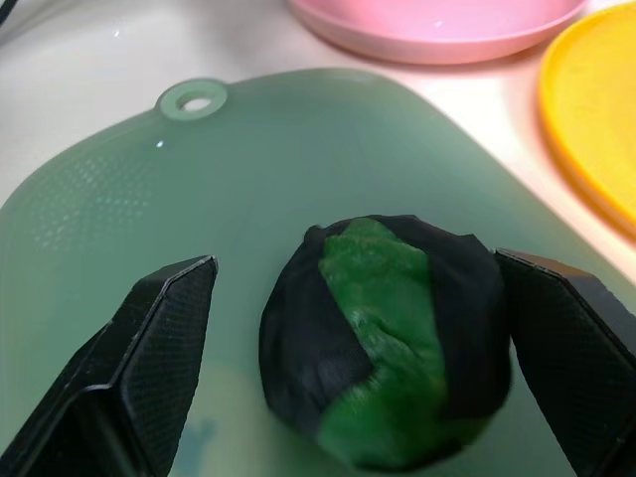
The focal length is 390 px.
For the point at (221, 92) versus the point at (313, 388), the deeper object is the point at (221, 92).
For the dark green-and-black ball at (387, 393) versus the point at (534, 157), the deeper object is the point at (534, 157).
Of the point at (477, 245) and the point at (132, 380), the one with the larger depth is the point at (477, 245).
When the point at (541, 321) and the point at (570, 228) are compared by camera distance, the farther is the point at (570, 228).
